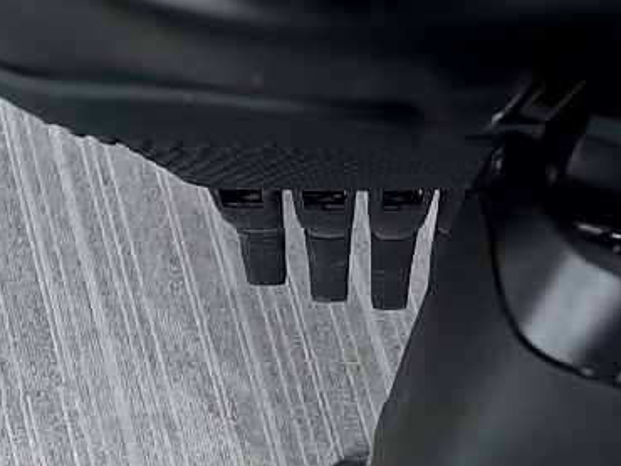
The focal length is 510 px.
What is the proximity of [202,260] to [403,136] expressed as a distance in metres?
0.57

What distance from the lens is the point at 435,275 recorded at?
66mm

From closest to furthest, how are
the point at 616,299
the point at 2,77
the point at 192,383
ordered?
1. the point at 616,299
2. the point at 2,77
3. the point at 192,383

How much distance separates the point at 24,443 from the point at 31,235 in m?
0.23

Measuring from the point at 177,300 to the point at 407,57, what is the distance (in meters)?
0.58

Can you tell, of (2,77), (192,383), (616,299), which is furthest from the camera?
(192,383)

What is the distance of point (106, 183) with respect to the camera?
638 mm

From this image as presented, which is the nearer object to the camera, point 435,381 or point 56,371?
point 435,381

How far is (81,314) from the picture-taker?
0.60 m

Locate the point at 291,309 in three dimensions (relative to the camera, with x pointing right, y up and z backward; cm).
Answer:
(-2.1, -9.0, -59.8)

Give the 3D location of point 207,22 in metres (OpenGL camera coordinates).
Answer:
(-0.009, 0.020, -0.053)

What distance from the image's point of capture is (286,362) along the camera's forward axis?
585 mm

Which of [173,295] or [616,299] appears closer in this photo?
[616,299]

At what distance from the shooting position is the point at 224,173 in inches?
3.56

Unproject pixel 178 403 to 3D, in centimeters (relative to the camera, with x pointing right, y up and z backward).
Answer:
(-14.5, -19.1, -57.5)

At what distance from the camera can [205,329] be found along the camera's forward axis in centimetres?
59.4

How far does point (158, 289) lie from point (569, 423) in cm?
59.3

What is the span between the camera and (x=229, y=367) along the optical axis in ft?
1.91

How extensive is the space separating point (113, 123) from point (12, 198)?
64.7 cm

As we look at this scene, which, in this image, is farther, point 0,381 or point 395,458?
point 0,381

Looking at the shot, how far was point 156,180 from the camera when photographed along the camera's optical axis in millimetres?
637

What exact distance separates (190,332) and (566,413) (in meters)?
0.58

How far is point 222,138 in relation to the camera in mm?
70
